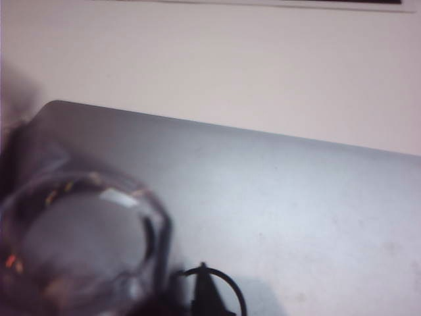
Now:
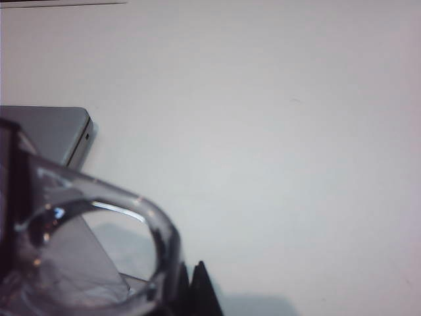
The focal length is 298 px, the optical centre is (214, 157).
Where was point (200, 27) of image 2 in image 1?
out of view
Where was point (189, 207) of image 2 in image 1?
out of view
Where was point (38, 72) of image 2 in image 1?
[349, 94]
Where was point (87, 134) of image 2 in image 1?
out of view
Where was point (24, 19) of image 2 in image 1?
[278, 19]
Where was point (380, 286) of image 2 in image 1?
out of view
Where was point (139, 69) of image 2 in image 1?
out of view
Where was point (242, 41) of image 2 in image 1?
out of view
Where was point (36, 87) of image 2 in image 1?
[361, 115]
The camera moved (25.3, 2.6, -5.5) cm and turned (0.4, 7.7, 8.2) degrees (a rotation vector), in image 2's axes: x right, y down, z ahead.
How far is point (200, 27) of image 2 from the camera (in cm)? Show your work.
Match in image 1: out of view, so can't triangulate
Depth by eye: about 35.0 cm
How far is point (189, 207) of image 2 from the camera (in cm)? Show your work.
Match in image 1: out of view, so can't triangulate
Depth by eye: about 20.5 cm
